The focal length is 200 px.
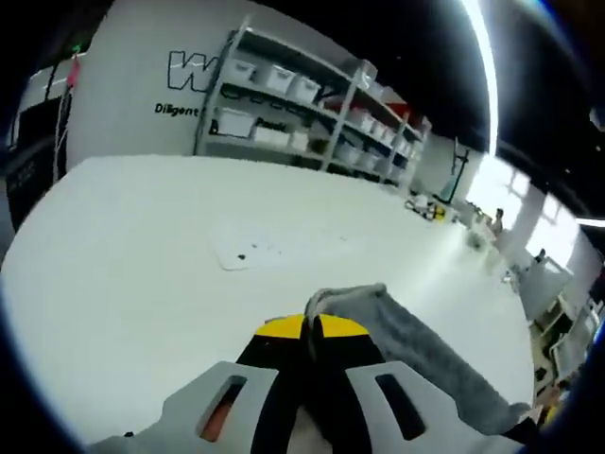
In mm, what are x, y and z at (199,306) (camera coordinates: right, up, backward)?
(-106, -81, -170)

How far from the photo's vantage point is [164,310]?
0.482 ft

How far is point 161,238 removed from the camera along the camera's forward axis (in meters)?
0.230

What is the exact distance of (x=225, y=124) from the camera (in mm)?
1719

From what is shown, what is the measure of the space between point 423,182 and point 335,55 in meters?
4.001

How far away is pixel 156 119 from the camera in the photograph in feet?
4.828

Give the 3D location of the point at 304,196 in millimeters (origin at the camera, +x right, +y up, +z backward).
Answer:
(-2, 88, -580)

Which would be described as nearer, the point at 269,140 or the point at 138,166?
the point at 138,166

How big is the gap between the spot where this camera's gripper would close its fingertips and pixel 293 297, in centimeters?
10.9

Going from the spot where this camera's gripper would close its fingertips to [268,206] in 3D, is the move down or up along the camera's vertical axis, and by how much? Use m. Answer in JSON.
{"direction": "up", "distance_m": 0.094}

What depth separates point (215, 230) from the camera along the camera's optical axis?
0.967 ft

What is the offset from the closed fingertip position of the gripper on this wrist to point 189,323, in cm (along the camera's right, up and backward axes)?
(-10.6, -4.0, -2.5)

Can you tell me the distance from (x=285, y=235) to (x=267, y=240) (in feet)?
0.133

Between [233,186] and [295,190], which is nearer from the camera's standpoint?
[233,186]

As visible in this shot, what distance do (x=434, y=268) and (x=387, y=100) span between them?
164.07 inches

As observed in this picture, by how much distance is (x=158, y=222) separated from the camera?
25.6 cm

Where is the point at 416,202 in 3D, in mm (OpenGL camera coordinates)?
(596, 126, -959)

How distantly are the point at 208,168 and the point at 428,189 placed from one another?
548.8cm

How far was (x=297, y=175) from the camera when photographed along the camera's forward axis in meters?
0.789

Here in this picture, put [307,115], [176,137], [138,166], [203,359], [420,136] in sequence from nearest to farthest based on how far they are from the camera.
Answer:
[203,359] → [138,166] → [176,137] → [307,115] → [420,136]

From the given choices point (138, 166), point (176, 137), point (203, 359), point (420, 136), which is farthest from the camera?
point (420, 136)

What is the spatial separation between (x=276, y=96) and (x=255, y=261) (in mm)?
1854

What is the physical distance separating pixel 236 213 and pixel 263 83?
5.776ft

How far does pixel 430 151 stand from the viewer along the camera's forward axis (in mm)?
4529

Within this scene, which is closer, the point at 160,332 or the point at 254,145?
the point at 160,332

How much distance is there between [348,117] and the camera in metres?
2.615

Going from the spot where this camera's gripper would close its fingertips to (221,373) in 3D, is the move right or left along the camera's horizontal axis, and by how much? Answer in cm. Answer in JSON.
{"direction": "left", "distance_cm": 3.0}
